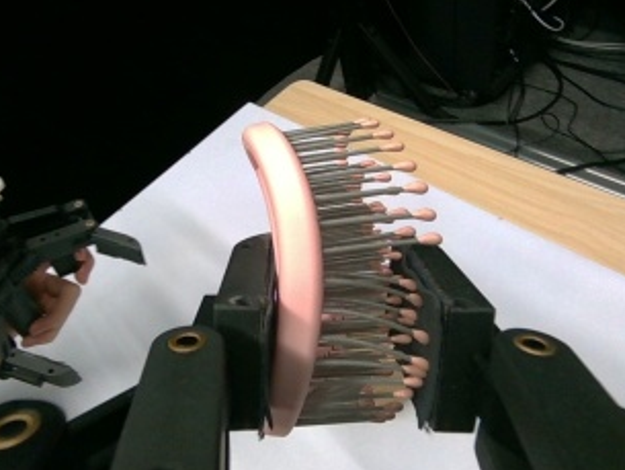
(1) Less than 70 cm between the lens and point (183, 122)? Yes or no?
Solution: No.
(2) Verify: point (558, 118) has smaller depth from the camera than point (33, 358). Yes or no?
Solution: No.
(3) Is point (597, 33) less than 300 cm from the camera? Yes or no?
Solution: Yes.
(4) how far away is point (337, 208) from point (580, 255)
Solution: Estimated: 42.1 cm.
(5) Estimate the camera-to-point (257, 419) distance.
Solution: About 7.4 cm from the camera.
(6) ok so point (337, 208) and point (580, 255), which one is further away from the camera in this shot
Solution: Point (580, 255) is further away.
